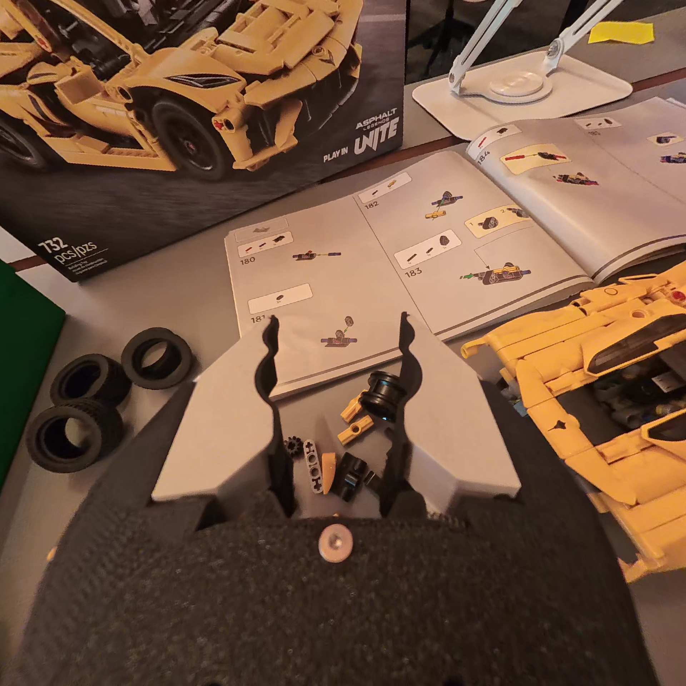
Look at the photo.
the spot at pixel column 552, row 499 z-depth (mm)	60
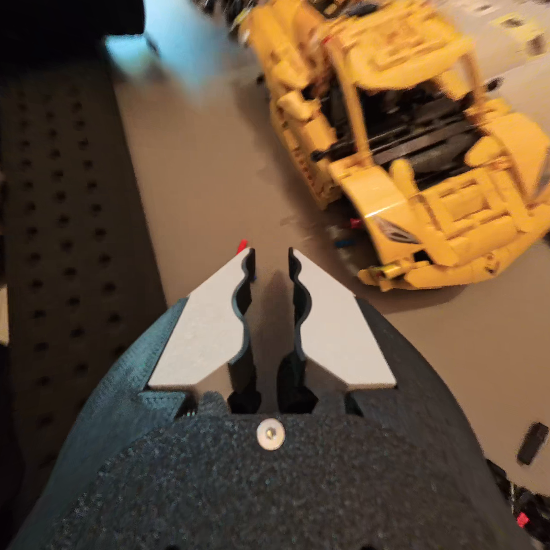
the spot at pixel column 489, row 114 z-depth (mm)	145
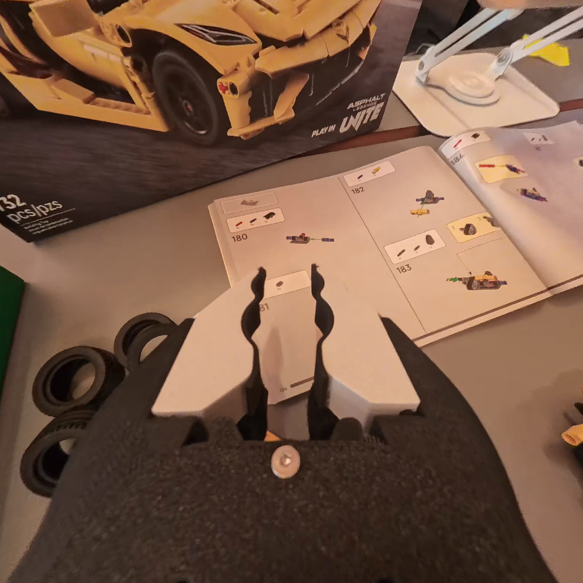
the spot at pixel column 138, row 177 z-depth (mm)	209
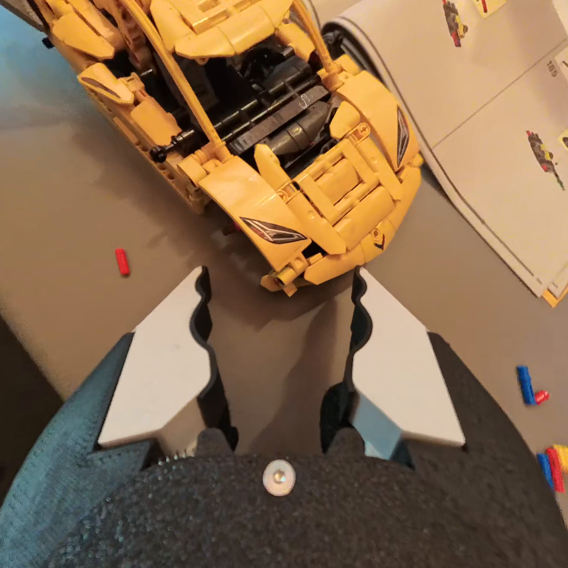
the spot at pixel column 469, row 72 z-depth (mm)	218
